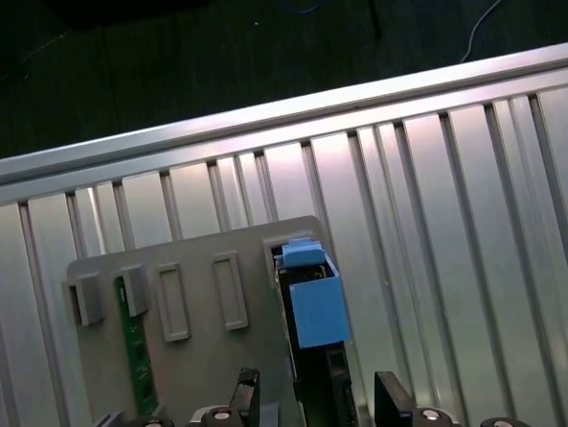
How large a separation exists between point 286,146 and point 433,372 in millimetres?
222

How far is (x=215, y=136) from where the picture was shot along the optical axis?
31.9cm

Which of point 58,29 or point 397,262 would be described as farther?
point 58,29

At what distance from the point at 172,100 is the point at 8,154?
519 millimetres

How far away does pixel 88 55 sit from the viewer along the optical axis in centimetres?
115.8

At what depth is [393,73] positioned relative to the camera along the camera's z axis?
1156mm

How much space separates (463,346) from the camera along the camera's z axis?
11.97 inches

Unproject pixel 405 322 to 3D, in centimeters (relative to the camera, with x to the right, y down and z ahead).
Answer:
(10.0, 9.0, 30.5)

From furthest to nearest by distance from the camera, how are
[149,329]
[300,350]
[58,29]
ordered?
[58,29] → [149,329] → [300,350]

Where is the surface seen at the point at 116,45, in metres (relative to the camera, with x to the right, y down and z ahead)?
(-0.506, -0.506, 1.159)

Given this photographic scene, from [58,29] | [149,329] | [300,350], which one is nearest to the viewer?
[300,350]

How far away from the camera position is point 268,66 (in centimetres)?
115.3

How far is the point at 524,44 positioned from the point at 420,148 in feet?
3.84

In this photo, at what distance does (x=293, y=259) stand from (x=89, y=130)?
1.19 m

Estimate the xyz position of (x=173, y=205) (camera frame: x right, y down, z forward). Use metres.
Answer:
(-0.090, -0.006, 0.313)

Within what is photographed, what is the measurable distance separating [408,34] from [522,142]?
1001 millimetres

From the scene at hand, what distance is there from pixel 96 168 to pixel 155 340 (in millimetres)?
147

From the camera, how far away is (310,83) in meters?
1.15

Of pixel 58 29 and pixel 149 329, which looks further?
pixel 58 29

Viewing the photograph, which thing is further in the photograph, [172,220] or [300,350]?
[172,220]

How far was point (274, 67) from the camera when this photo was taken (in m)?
1.15

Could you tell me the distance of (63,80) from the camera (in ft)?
3.79

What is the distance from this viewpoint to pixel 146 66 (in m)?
1.15
